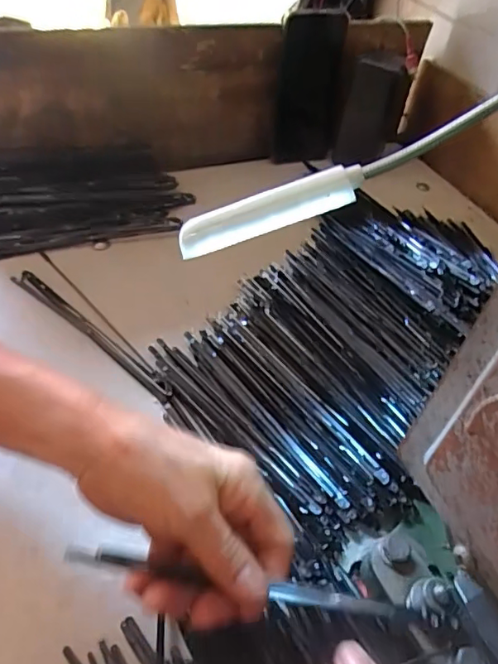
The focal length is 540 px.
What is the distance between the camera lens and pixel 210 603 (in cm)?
26.5

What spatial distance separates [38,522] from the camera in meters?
0.34

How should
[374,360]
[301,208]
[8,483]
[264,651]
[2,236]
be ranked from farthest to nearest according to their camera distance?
1. [2,236]
2. [374,360]
3. [8,483]
4. [264,651]
5. [301,208]

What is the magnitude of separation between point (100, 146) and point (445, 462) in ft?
1.70

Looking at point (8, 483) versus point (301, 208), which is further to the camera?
point (8, 483)

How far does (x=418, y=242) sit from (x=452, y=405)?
37.2 centimetres

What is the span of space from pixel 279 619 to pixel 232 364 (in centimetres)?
18.1

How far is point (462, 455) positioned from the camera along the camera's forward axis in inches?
7.36

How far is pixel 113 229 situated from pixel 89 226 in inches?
0.91

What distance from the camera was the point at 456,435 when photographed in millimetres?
186

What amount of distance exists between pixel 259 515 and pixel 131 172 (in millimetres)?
448

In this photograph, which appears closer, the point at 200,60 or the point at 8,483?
the point at 8,483

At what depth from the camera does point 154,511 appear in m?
0.25

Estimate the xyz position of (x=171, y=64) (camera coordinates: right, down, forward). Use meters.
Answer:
(-0.082, -0.283, 0.556)

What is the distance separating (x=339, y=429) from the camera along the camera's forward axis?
15.05 inches

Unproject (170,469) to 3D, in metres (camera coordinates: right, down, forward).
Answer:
(-0.036, 0.062, 0.248)

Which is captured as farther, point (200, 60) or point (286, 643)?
point (200, 60)

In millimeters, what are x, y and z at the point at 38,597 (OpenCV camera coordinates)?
(-119, 149, 311)

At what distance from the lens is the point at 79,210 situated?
0.53 m

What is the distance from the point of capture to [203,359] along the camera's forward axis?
430 mm

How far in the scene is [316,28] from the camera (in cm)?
58.8

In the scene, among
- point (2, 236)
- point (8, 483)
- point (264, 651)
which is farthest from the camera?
point (2, 236)

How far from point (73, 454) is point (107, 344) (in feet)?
0.63
